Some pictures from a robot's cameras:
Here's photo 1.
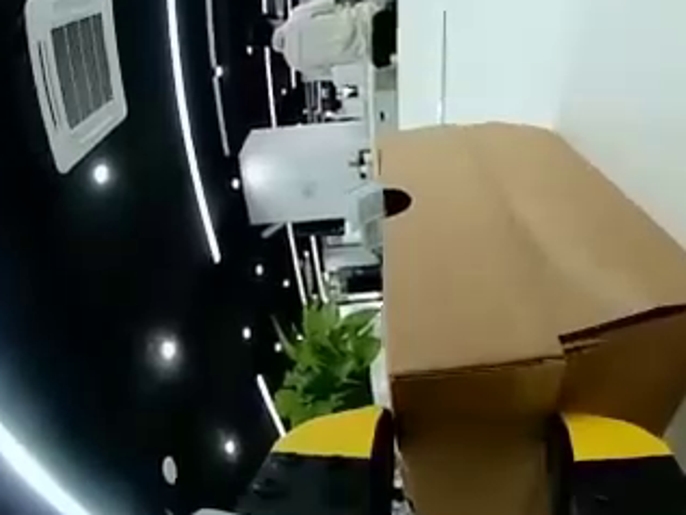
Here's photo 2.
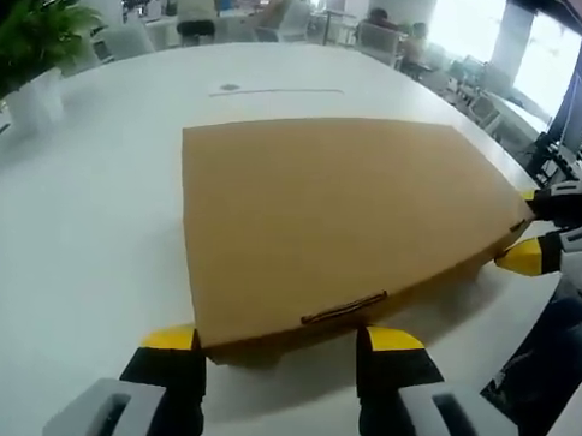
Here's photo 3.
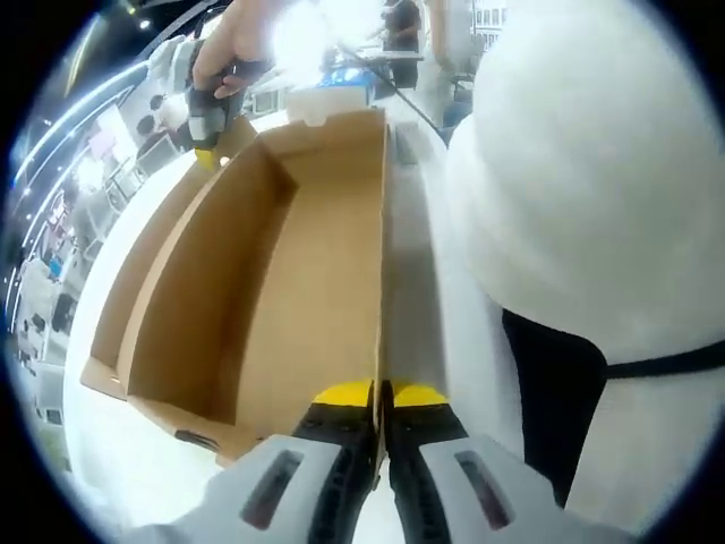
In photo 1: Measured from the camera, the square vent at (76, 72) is 7.1 ft away.
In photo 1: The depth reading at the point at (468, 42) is 1.4 ft.
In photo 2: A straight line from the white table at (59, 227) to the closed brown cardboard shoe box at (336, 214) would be 1.0 ft long.
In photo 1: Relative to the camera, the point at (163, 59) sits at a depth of 12.1 ft.
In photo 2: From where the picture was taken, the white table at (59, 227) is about 0.6 ft away.
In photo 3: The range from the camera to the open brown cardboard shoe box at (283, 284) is 0.7 ft.
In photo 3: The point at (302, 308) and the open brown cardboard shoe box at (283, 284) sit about 0.1 ft from each other.
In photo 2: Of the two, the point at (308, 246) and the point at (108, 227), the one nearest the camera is the point at (308, 246).
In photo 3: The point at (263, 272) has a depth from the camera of 0.7 ft.
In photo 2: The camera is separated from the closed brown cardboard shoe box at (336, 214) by 0.4 ft.
